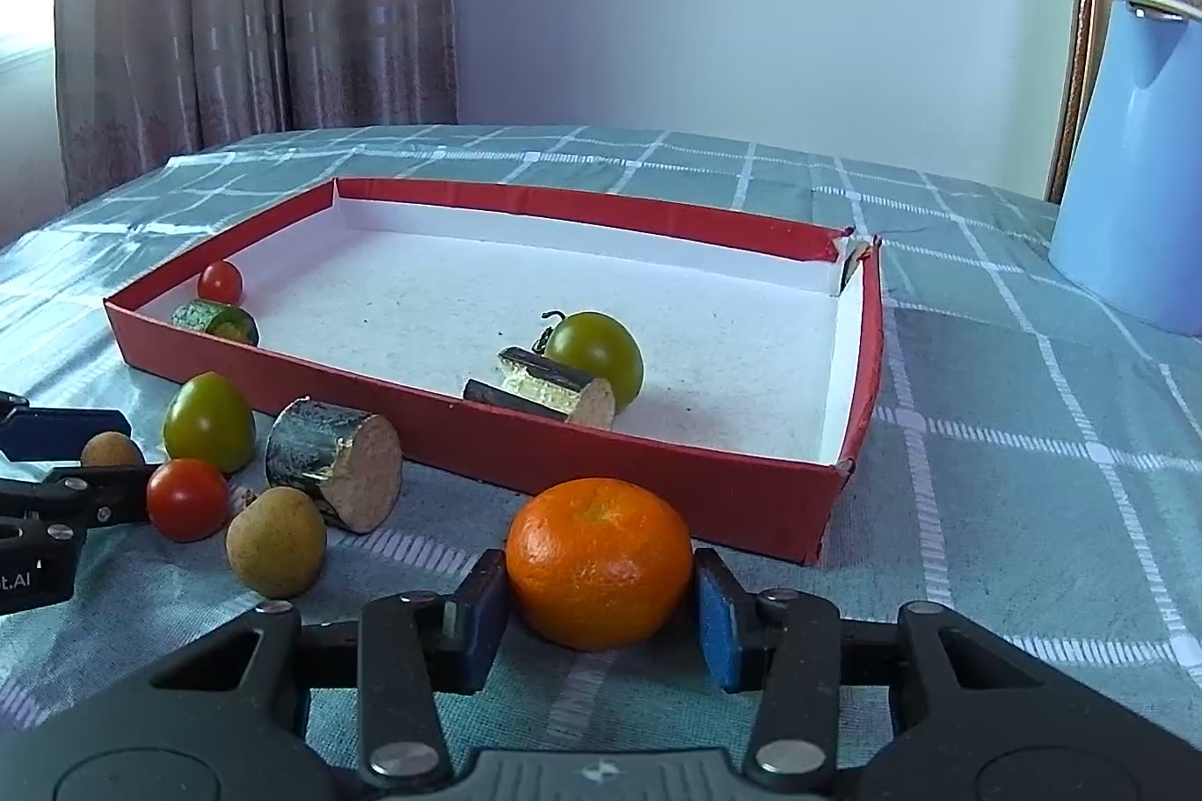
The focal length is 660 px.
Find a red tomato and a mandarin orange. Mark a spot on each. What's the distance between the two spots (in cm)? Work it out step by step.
Red tomato: at (188, 495), depth ≈ 16.8 cm
Mandarin orange: at (598, 554), depth ≈ 12.5 cm
Difference across the image ≈ 12.4 cm
Depth difference = 16.8 - 12.5 = 4.3 cm
Straight-line distance = sqrt(difference across the image^2 + depth difference^2) = sqrt(12.4^2 + 4.3^2) = 13.1 cm
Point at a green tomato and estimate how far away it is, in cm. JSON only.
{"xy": [207, 423], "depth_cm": 18.8}
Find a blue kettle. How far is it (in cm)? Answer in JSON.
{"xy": [1145, 225], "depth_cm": 31.9}
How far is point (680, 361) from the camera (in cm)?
26.3
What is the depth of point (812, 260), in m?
0.311
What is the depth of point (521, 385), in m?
0.191
